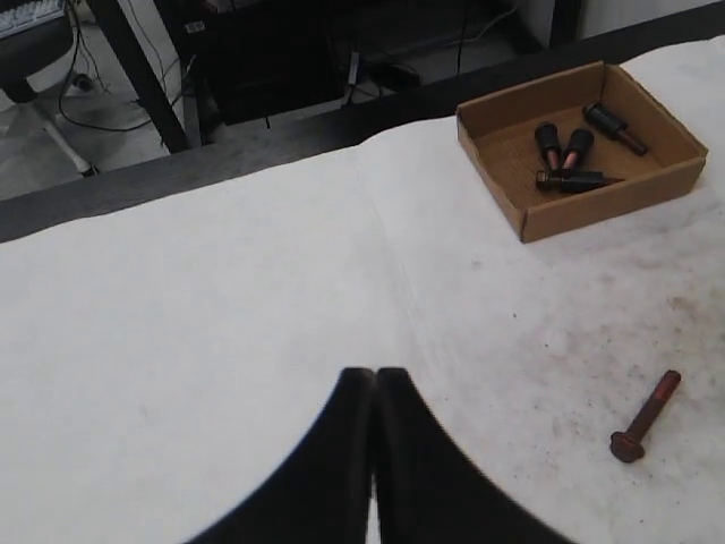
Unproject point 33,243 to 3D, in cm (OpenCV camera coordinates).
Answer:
(-32.6, -0.5, 55.7)

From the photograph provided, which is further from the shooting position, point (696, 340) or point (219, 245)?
point (219, 245)

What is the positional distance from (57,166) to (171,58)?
1.821 feet

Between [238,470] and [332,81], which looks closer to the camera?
[238,470]

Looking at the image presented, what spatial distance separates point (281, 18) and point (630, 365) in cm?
155.8

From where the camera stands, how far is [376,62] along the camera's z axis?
78.71 inches

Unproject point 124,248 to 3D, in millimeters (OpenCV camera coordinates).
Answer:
(-227, 1, 533)

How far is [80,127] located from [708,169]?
7.256ft

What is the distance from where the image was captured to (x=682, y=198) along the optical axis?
47.3cm

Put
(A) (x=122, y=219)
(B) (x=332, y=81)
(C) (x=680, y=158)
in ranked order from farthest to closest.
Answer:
(B) (x=332, y=81) > (A) (x=122, y=219) > (C) (x=680, y=158)

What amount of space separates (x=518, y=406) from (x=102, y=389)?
0.311m

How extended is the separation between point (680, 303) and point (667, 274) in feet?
0.085

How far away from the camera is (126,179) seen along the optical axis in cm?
60.8

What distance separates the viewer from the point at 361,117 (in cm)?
61.2

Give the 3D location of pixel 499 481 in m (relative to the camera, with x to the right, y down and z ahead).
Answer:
(0.084, 0.145, 0.350)

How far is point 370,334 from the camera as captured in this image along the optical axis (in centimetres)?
43.1

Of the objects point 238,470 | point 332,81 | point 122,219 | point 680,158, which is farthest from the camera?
point 332,81

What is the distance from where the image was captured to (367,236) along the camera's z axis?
49.6cm

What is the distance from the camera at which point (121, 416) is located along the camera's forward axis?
41.8 centimetres

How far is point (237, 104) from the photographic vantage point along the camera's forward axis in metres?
1.884

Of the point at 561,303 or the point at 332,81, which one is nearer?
the point at 561,303

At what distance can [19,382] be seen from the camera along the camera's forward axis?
45.1cm

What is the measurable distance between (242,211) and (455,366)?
0.852 feet
